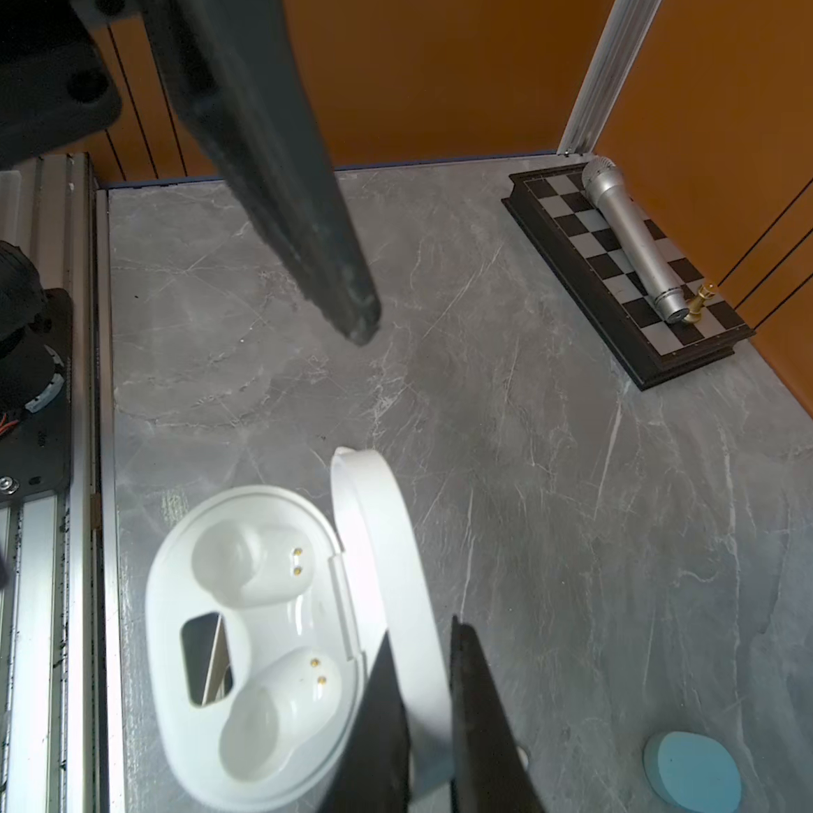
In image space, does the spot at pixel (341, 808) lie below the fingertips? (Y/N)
Y.
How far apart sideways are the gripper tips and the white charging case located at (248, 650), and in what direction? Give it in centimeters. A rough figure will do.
It comes to 4 centimeters to the left.
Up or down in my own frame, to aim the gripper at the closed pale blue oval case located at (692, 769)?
Go down.
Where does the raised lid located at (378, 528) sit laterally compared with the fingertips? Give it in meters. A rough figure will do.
About 0.01 meters to the left.
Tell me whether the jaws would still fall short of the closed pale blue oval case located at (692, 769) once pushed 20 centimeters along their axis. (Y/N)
N.
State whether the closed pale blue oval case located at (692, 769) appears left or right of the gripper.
I'm going with right.
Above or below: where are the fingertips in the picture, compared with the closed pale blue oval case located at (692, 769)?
In the picture, the fingertips are above the closed pale blue oval case located at (692, 769).
